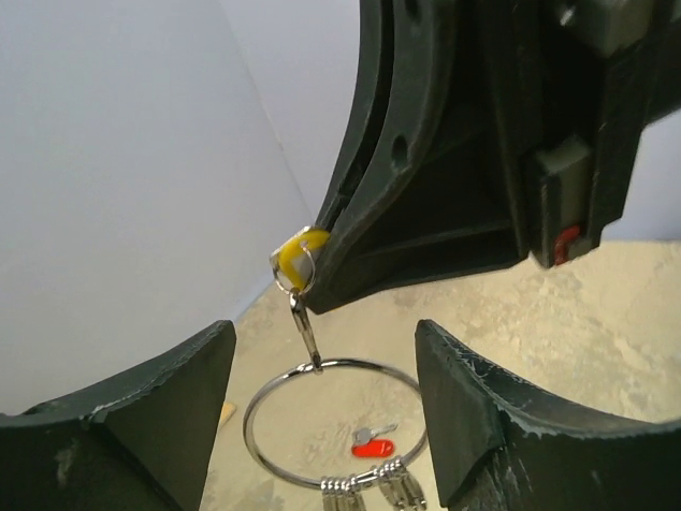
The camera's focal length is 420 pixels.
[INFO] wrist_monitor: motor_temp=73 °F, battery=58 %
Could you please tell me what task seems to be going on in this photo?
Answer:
A gripper seems to be holding up a large metal ring with metal pieces hanging from it.
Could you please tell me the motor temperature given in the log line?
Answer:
73 °F
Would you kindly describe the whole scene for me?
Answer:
A black gripper-like device is in the upper right, with a large silver ring hanging from its tip by a small clip and a yellow piece. Several metal pieces hang from the bottom of the ring, and two dark jaws stick in from the lower edge of the photo. Behind them are a beige surface, with a red tag and a silver key on it, and plain pale walls.
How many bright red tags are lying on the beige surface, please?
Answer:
There is one bright red tag lying on the surface.
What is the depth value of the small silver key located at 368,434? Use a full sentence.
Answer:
The small silver key located at 368,434 sits 478mm from the camera.
